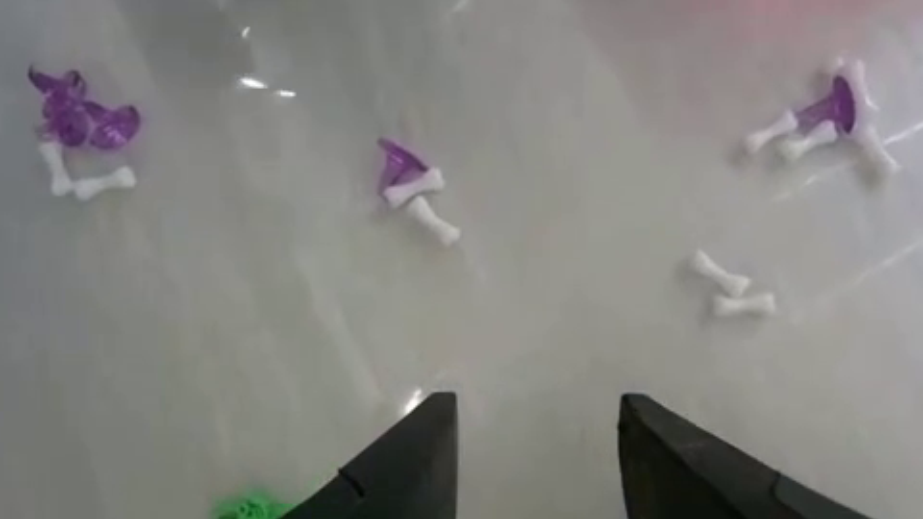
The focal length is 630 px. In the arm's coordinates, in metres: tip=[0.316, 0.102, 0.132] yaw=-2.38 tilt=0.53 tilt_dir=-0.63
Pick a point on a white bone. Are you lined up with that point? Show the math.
White bone: at (733, 285)
Where the gripper would land: (557, 428)
Offset right in the image ≈ 0.071 m
Offset up in the image ≈ 0.057 m
Image right, in the arm's axes = (cos(yaw), sin(yaw)) = (cos(-2.38), sin(-2.38)) = (-0.724, -0.690)
Image up, in the arm's axes = (-sin(yaw), cos(yaw)) = (0.690, -0.724)
Move = offset right × image right + offset up × image up = 0.071 × (-0.724, -0.690) + 0.057 × (0.690, -0.724) = (-0.012, -0.090) m
Target = tip + move = (0.316, 0.102) + (-0.012, -0.090) = (0.304, 0.012) m
Length of the move = √((-0.012)² + (-0.090)²) = 0.091 m
Lined up (within 0.02 m)? 0.091 ≥ 0.02, so no
